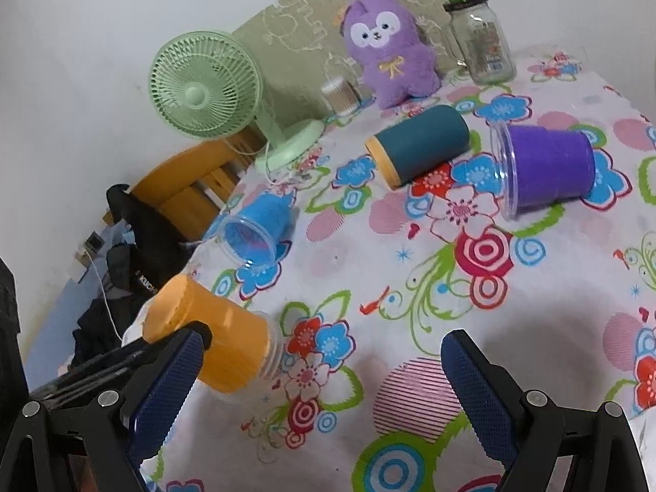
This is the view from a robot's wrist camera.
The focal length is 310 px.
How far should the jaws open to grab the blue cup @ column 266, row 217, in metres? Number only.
0.069
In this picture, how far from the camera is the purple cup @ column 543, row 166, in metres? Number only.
0.170
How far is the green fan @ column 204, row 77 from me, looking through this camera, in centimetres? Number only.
42.9
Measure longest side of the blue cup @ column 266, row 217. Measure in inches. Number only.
3.8
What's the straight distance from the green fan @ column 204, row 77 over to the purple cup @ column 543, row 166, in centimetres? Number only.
48.6
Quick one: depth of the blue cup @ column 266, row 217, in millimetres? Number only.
354
